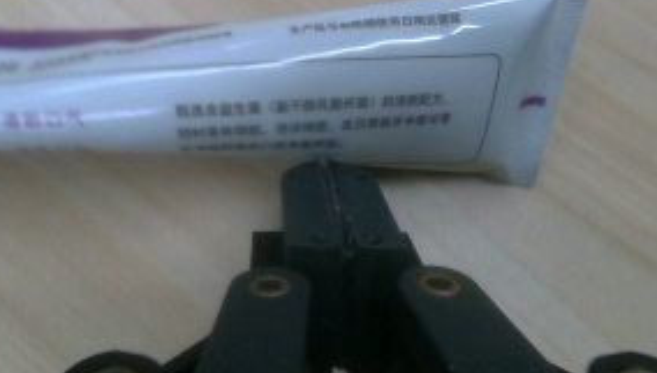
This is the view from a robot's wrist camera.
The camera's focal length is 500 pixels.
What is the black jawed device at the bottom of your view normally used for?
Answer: It is a gripper, used for grasping and holding objects.
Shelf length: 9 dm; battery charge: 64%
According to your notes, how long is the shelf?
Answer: 9 dm
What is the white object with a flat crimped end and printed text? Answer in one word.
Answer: Tube
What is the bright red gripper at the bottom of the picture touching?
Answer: The gripper at the bottom is black, not bright red.
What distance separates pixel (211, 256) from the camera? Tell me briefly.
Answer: I'd say 4.5 inches.
